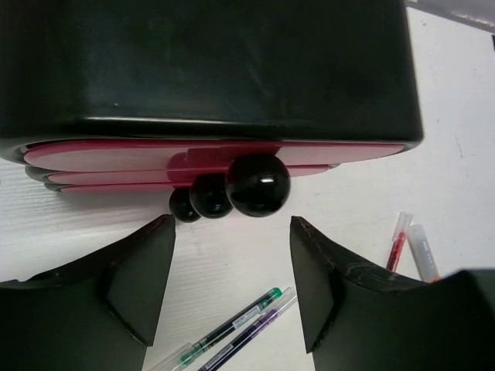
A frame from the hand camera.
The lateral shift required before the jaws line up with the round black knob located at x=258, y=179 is 1.2cm right.
